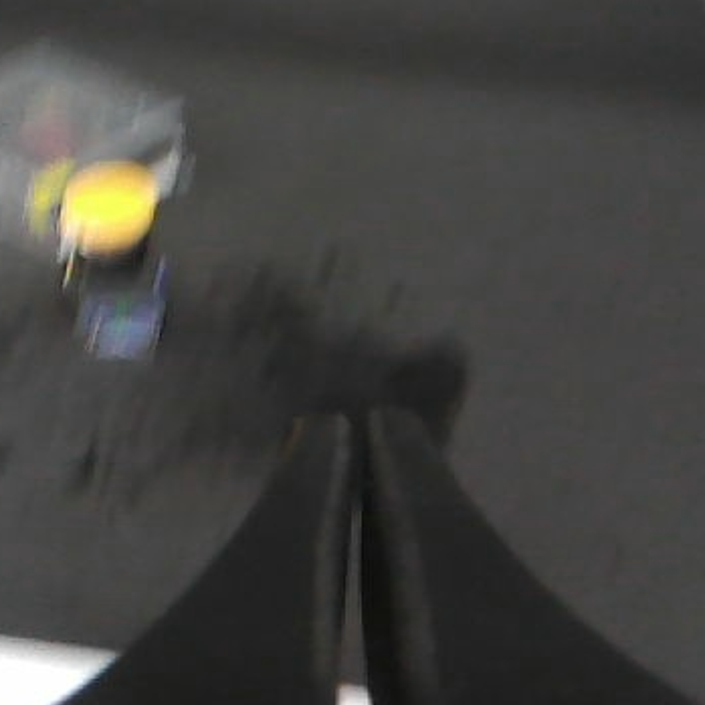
[request] How far apart are the fingertips and the yellow switch at <112, 249>? Report lengths in inches.
[reply] The yellow switch at <112, 249> sits 12.3 inches from the gripper's fingertips.
